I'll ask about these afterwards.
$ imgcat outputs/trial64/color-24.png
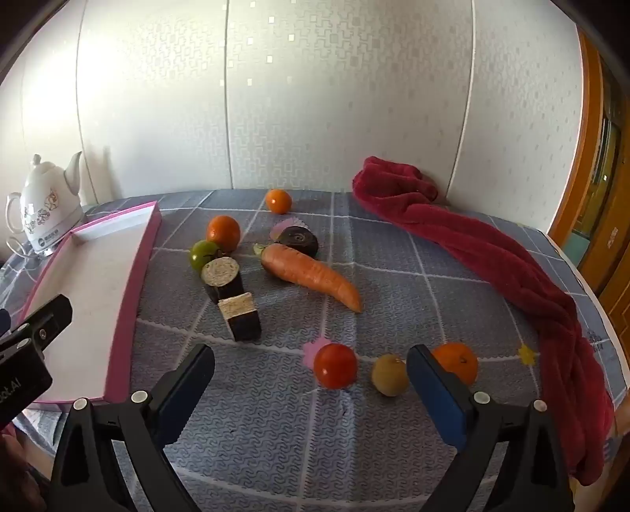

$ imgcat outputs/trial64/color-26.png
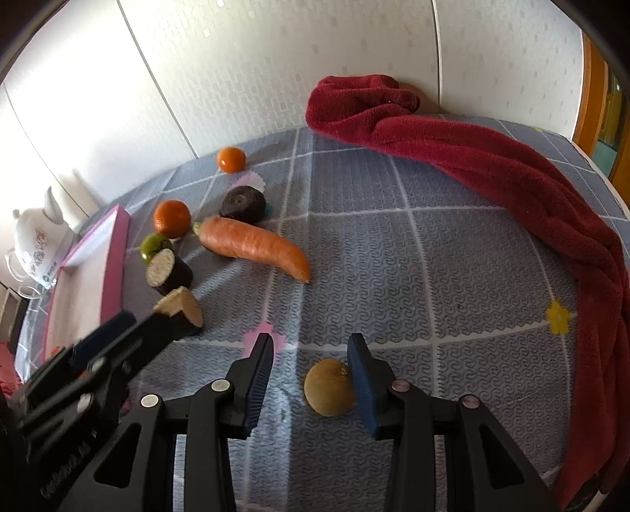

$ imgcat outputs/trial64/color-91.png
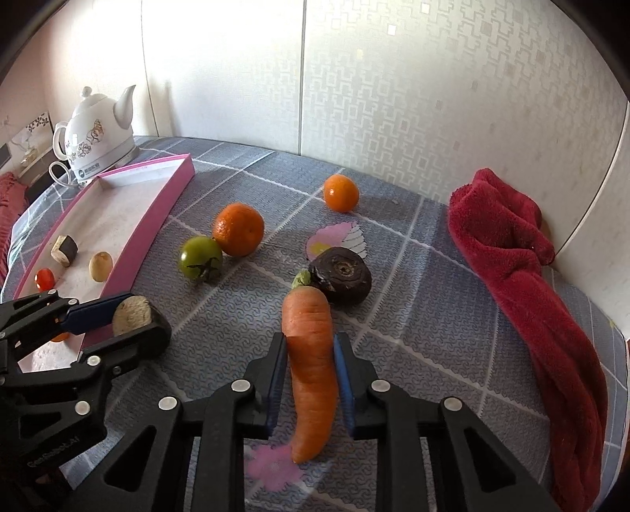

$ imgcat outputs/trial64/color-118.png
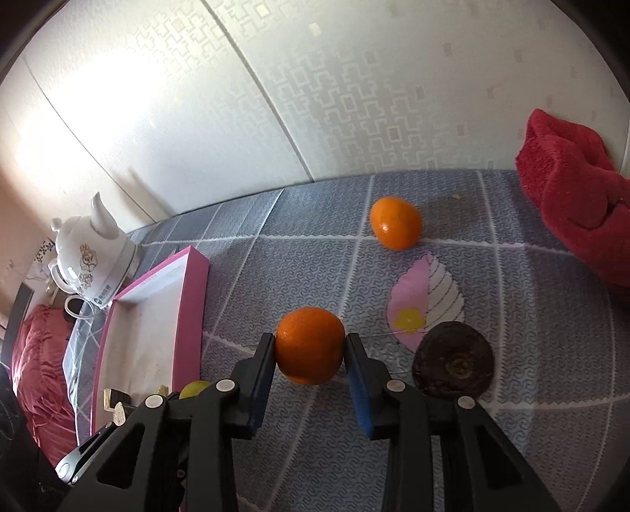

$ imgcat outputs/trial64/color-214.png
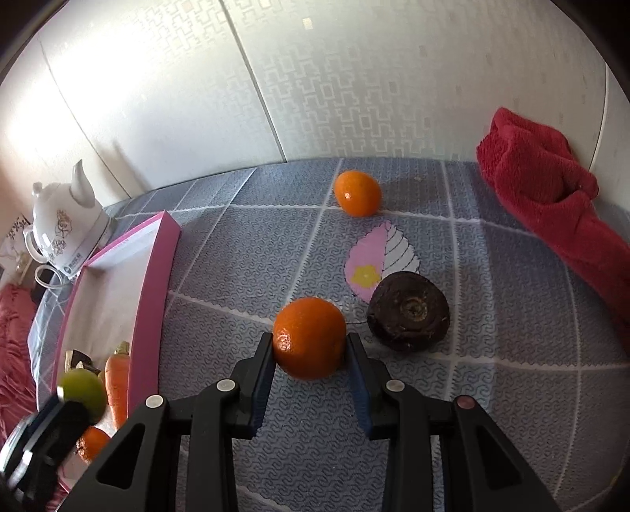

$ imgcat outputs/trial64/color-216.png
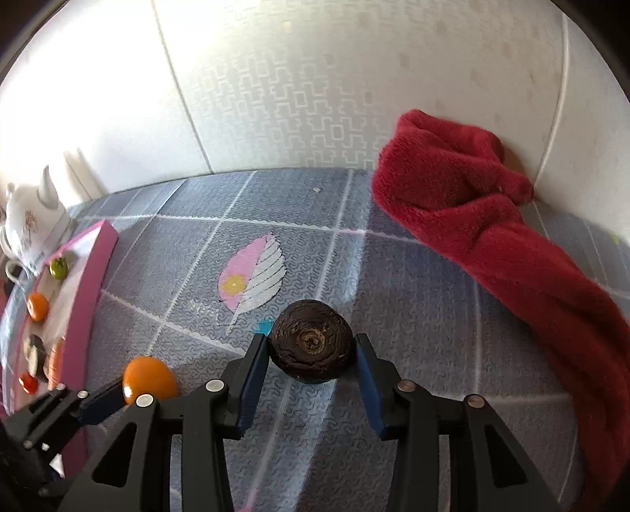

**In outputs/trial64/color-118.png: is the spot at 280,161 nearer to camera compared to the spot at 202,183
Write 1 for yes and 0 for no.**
1

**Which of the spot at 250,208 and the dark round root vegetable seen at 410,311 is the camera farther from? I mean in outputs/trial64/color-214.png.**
The spot at 250,208.

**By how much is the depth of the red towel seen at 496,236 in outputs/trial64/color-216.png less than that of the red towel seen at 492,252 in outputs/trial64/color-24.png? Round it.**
4 inches.

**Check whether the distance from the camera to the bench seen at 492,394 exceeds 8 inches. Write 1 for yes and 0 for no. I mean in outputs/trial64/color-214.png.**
0

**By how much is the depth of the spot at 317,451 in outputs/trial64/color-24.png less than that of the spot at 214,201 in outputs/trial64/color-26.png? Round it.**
5 inches.

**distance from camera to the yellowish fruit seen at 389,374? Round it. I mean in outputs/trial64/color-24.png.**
Approximately 5 inches.

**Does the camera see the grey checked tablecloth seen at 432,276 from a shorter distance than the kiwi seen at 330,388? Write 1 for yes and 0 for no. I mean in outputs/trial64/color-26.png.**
0

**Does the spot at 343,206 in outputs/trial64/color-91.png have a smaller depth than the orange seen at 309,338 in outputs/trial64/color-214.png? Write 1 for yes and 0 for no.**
0

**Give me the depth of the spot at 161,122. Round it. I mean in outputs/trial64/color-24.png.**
Approximately 12 inches.

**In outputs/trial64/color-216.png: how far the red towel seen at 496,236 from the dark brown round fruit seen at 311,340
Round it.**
Approximately 5 inches.

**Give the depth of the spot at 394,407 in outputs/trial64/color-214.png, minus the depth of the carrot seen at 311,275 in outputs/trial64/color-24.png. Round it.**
-5 inches.

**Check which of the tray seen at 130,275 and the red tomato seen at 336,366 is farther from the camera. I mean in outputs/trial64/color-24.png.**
The tray.

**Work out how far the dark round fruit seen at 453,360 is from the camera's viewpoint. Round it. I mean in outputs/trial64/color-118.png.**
Approximately 4 inches.

